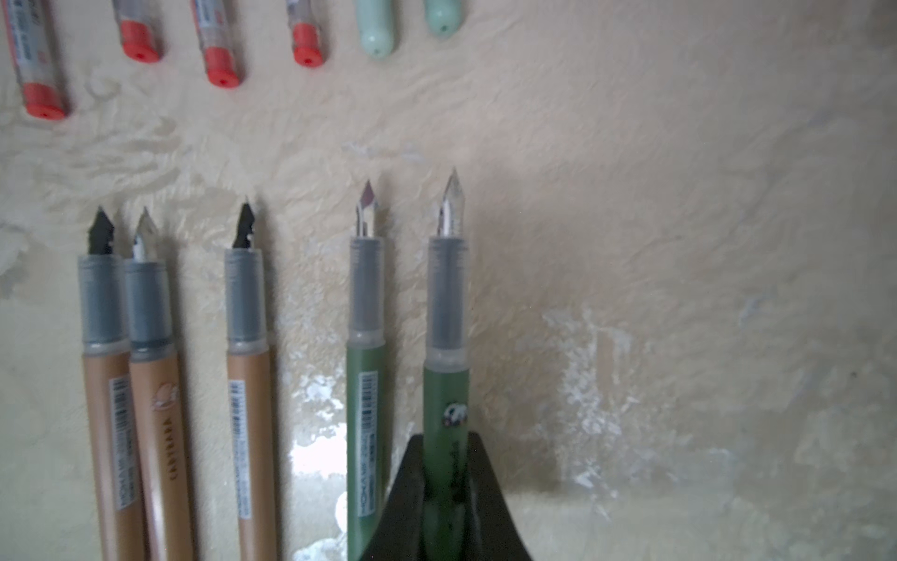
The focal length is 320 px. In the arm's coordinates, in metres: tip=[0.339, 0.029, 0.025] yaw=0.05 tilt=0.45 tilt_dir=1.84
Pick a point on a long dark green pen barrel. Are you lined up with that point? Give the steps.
Long dark green pen barrel: at (366, 347)
Where the gripper would land: (439, 457)
Offset right in the image ≈ -0.022 m
Offset up in the image ≈ 0.031 m
Image right, in the arm's axes = (cos(yaw), sin(yaw)) = (cos(0.05), sin(0.05)) = (0.999, 0.050)
Image up, in the arm's axes = (-sin(yaw), cos(yaw)) = (-0.050, 0.999)
Move = offset right × image right + offset up × image up = -0.022 × (0.999, 0.050) + 0.031 × (-0.050, 0.999) = (-0.024, 0.030) m
Goal = tip + move = (0.339, 0.029) + (-0.024, 0.030) = (0.315, 0.059) m
Length of the move = √((-0.024)² + 0.030²) = 0.038 m
Lined up (within 0.02 m)? 0.038 ≥ 0.02, so no
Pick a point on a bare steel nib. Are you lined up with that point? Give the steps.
Bare steel nib: at (147, 234)
Where the gripper would land: (439, 457)
Offset right in the image ≈ -0.095 m
Offset up in the image ≈ 0.064 m
Image right, in the arm's axes = (cos(yaw), sin(yaw)) = (cos(0.05), sin(0.05)) = (0.999, 0.050)
Image up, in the arm's axes = (-sin(yaw), cos(yaw)) = (-0.050, 0.999)
Move = offset right × image right + offset up × image up = -0.095 × (0.999, 0.050) + 0.064 × (-0.050, 0.999) = (-0.098, 0.059) m
Goal = tip + move = (0.339, 0.029) + (-0.098, 0.059) = (0.241, 0.088) m
Length of the move = √((-0.098)² + 0.059²) = 0.114 m
Lined up (within 0.02 m)? 0.114 ≥ 0.02, so no
